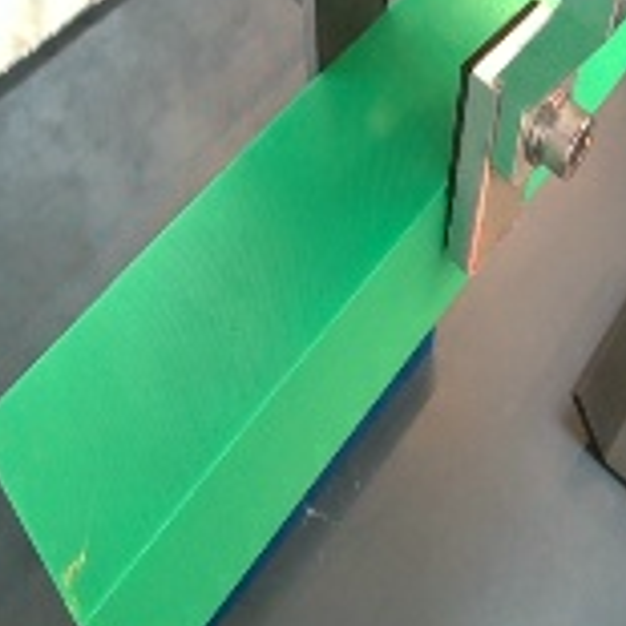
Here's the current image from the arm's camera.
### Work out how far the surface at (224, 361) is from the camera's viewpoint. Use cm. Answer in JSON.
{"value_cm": 13.4}

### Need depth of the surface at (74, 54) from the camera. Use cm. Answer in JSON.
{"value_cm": 39.4}

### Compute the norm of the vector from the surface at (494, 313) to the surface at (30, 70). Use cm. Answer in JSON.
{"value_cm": 31.5}

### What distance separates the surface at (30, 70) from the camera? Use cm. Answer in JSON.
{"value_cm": 38.5}

